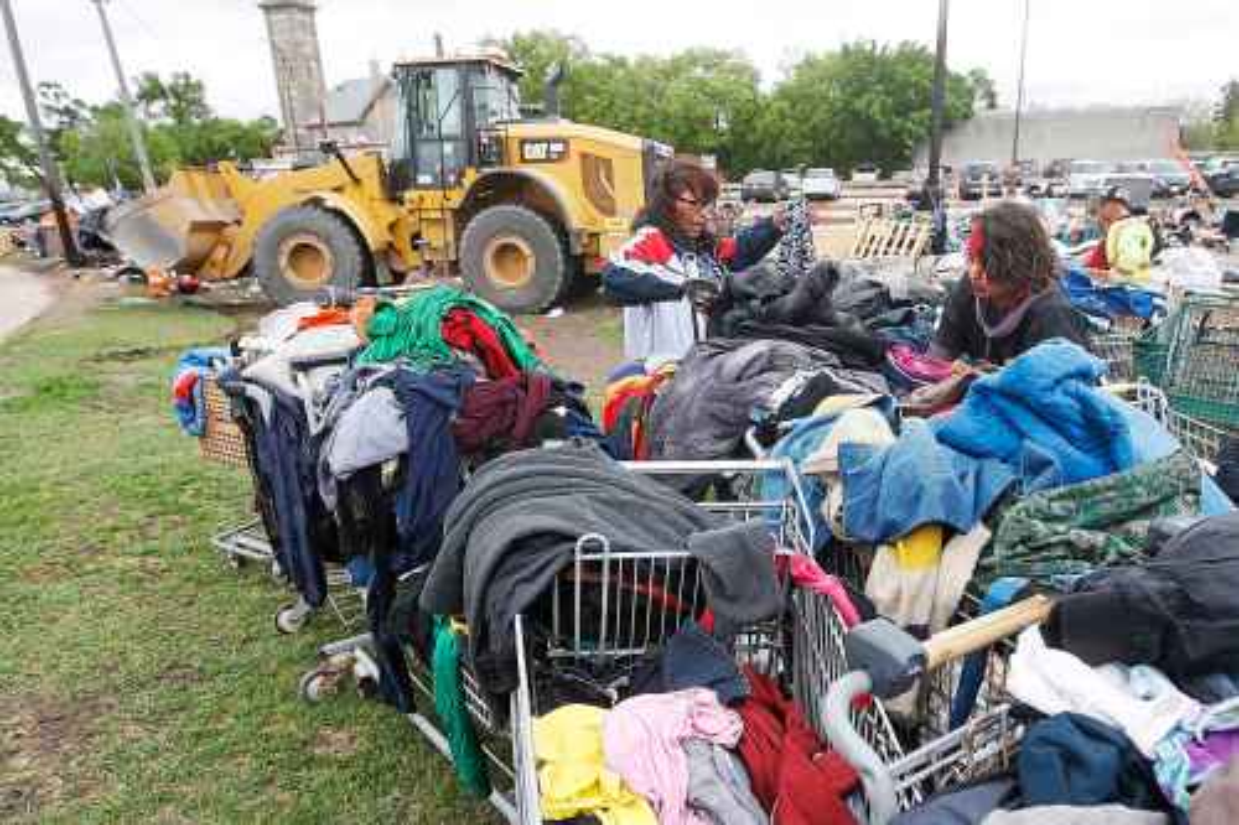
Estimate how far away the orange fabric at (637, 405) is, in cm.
305.9
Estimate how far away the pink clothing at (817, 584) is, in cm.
167.8
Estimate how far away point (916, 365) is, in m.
3.01
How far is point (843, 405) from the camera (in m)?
2.35
